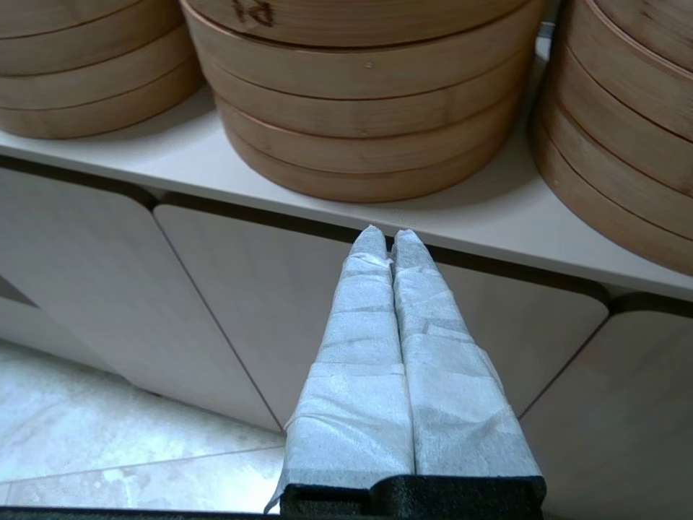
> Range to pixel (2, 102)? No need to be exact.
42cm
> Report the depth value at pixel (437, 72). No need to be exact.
28cm
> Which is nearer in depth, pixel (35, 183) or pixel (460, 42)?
Pixel (460, 42)
